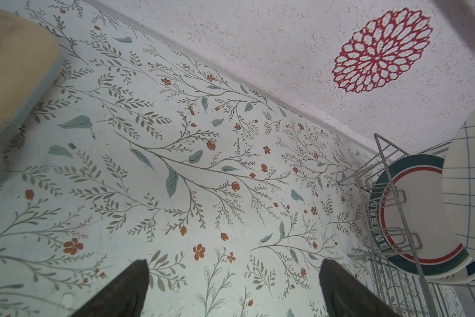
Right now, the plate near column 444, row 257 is 371 mm from the gripper tips.
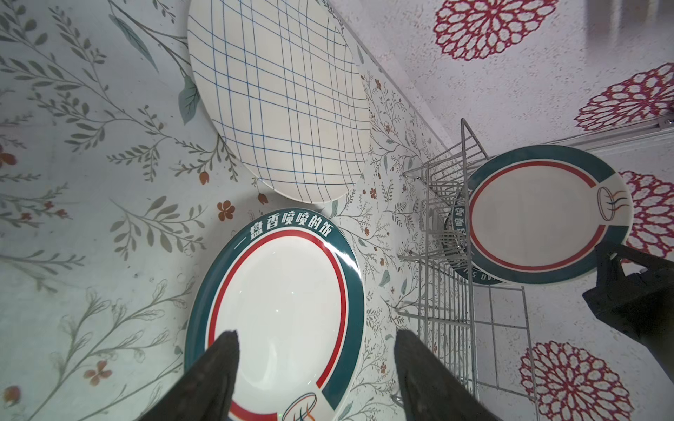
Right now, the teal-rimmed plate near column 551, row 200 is 402 mm from the gripper tips.
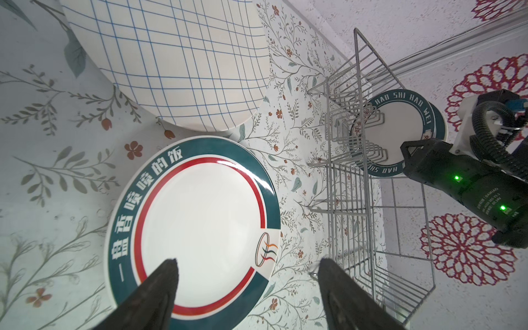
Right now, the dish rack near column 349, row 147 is 440 mm from the gripper tips.
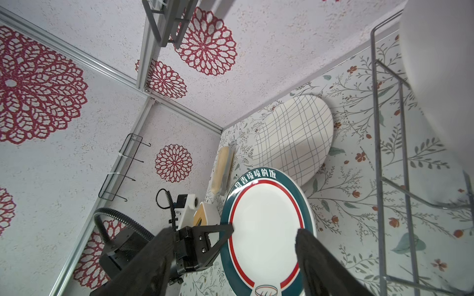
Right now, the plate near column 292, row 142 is 379 mm from the gripper tips.
